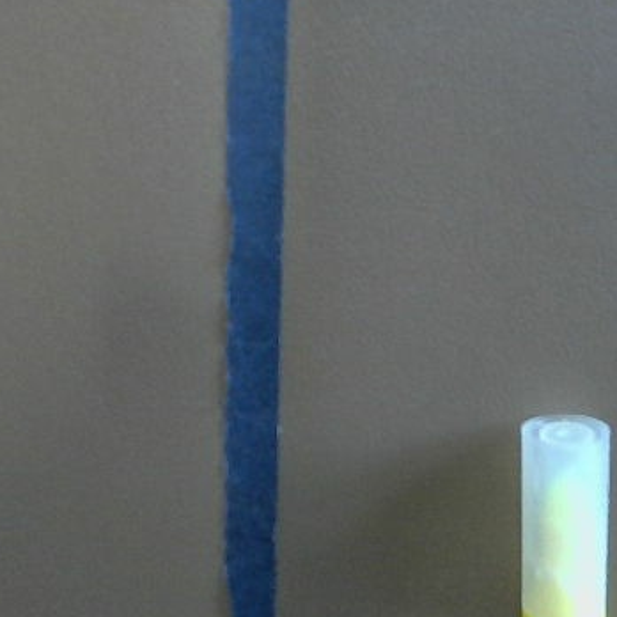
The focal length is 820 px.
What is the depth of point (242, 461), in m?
0.15
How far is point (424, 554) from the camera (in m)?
0.16
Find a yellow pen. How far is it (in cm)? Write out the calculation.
Location: (564, 449)
Endpoints: (522, 565), (605, 565)
Apparent span = 605 − 522 = 83 px
True span ≈ 1.5 cm
Depth = focal length × true span / apparent span = 820 × 1.5 / 83 = 14.8 cm
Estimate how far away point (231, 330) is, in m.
0.15
